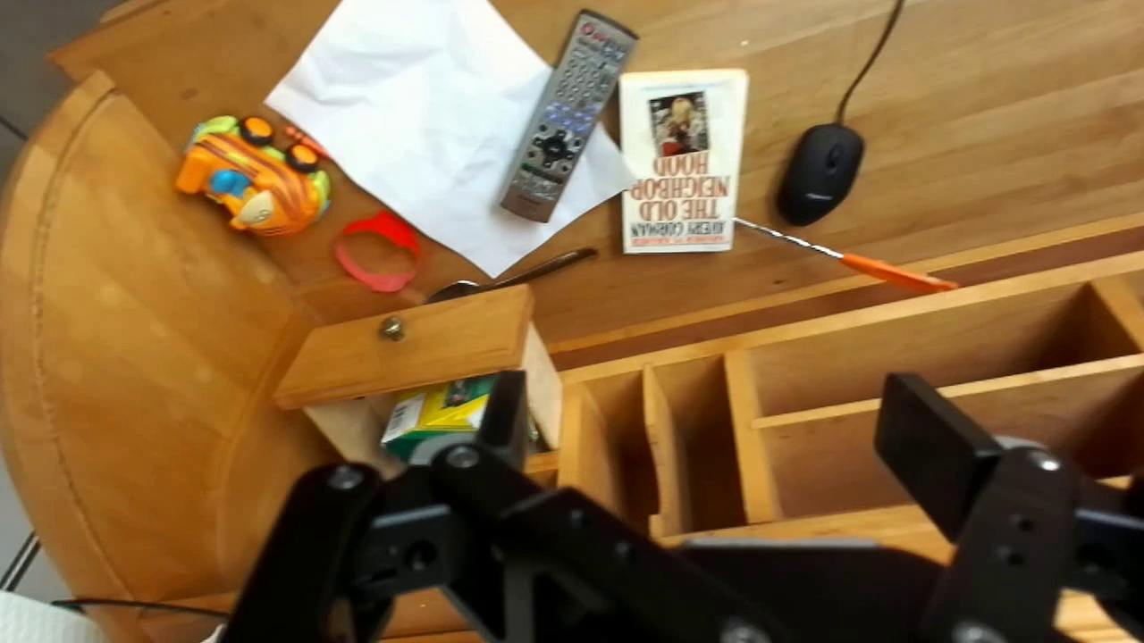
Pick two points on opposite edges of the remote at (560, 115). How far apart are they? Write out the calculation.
True span ≈ 4.9 cm
Endpoints: (538, 105), (591, 130)
Span in the image = sqrt((591 - 538)^2 + (130 - 105)^2) = 59 px
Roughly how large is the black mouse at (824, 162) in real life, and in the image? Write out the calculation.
True span ≈ 9.6 cm
Endpoints: (798, 225), (841, 125)
Span in the image = sqrt((841 - 798)^2 + (225 - 125)^2) = 109 px
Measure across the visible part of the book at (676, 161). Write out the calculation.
True span ≈ 10.0 cm
Endpoints: (627, 162), (740, 160)
Span in the image = sqrt((740 - 627)^2 + (162 - 160)^2) = 113 px
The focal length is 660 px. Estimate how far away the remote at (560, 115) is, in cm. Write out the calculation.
Distance from the camera = focal length * true span / span in the image = 660 * 4.9 / 59 = 54.8 cm
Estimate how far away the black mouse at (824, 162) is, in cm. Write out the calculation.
Distance from the camera = focal length * true span / span in the image = 660 * 9.6 / 109 = 58.1 cm
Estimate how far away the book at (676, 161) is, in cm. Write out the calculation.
Distance from the camera = focal length * true span / span in the image = 660 * 10.0 / 113 = 58.4 cm
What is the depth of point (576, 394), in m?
0.587
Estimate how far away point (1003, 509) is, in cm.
9.5
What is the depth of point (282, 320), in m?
0.716
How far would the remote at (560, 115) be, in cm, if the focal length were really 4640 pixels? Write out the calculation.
Distance from the camera = focal length * true span / span in the image = 4640 * 4.9 / 59 = 385.4 cm
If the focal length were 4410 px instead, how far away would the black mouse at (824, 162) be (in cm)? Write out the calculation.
Distance from the camera = focal length * true span / span in the image = 4410 * 9.6 / 109 = 388.4 cm
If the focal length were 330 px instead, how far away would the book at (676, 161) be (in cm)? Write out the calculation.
Distance from the camera = focal length * true span / span in the image = 330 * 10.0 / 113 = 29.2 cm
